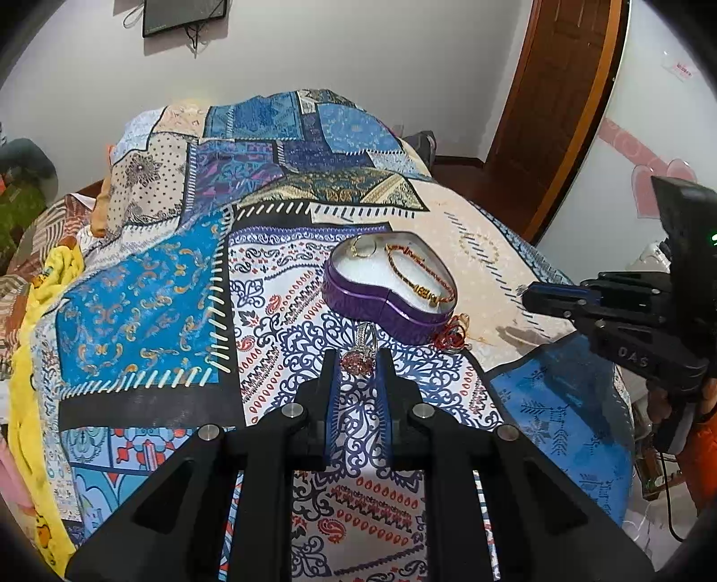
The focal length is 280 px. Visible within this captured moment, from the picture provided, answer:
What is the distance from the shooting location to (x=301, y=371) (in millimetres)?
169

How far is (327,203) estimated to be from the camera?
292 mm

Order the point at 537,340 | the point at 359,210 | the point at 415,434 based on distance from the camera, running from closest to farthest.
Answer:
the point at 415,434 < the point at 537,340 < the point at 359,210

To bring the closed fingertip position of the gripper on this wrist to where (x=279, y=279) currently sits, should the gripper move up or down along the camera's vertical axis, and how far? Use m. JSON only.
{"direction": "up", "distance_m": 0.042}

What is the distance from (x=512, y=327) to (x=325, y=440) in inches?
8.61

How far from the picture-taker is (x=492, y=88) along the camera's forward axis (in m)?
1.48

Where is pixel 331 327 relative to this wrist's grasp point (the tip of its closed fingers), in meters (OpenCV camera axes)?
(-0.020, -0.007, 0.065)

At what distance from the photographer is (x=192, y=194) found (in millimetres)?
425

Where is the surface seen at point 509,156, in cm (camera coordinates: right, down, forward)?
(113.2, -100.2, 168.0)

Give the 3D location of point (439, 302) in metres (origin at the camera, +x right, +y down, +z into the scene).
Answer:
(0.058, 0.010, 0.194)

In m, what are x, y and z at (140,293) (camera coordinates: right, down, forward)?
(-0.199, 0.005, 0.191)

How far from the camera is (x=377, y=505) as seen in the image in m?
0.11

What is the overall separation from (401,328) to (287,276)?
0.10 metres

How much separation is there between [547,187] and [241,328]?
1949 millimetres

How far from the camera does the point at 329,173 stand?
1.111ft

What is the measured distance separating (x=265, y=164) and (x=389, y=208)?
283 millimetres

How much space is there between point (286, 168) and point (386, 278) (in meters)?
0.37

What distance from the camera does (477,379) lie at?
0.18 meters

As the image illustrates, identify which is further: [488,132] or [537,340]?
[488,132]

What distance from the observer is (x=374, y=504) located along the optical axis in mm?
114

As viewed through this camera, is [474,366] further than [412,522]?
Yes

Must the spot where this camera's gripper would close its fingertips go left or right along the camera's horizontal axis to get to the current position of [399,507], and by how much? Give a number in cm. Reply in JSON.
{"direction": "right", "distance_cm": 2.2}

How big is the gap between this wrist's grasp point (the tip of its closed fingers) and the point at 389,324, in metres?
0.07

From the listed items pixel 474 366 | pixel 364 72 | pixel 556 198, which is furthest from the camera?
pixel 364 72

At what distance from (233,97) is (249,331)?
1.41 m

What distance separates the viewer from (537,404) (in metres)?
0.15

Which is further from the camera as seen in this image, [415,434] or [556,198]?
[556,198]
